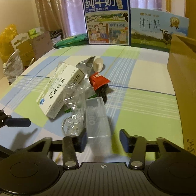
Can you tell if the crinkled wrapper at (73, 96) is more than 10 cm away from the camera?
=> yes
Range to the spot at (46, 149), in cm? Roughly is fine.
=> Estimated at 7 cm.
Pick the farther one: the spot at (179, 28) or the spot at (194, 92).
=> The spot at (179, 28).
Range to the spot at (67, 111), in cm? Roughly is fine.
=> The depth is 25 cm.
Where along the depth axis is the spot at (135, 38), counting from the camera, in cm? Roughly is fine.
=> The depth is 46 cm.
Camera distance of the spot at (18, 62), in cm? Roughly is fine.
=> That's 95 cm.
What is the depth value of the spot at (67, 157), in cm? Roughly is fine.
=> About 6 cm from the camera.
